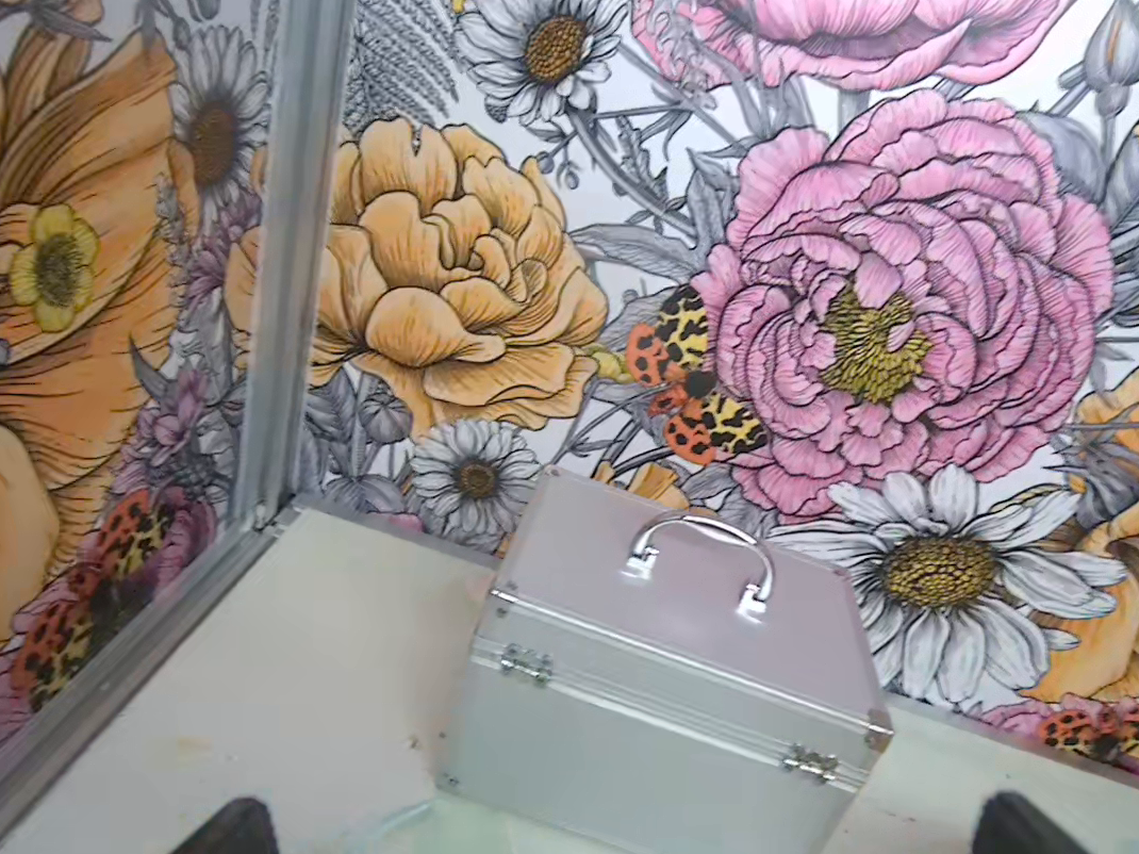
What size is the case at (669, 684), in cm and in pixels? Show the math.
Real size ≈ 24.8 cm
Edges: (480, 620), (877, 754)
Size in the image = √((877 - 480)² + (754 - 620)²) = 419 px
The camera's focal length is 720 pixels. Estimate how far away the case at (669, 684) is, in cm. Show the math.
Distance = focal length × real size / size in the image = 720 × 24.8 / 419 = 42.6 cm
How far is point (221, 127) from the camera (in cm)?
48.7
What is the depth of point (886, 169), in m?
0.561
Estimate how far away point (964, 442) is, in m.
0.637
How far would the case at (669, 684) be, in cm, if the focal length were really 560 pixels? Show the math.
Distance = focal length × real size / size in the image = 560 × 24.8 / 419 = 33.1 cm
